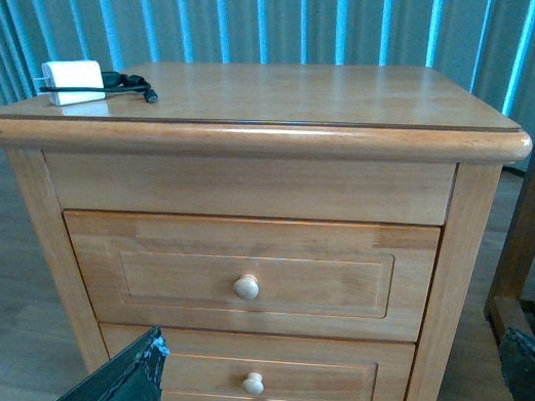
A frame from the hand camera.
- How far are the tips of the gripper jaws from the charger at (73, 79), in millimeters?
- 396 millimetres
- Tell me the sideways distance I'd have to cover to line up with the drawer at (249, 271). (in millimeters)
- Left by 52 millimetres
- How far ahead, along the approach direction, is the drawer at (249, 271) from the gripper fingers, in millimeters?
- 274 millimetres
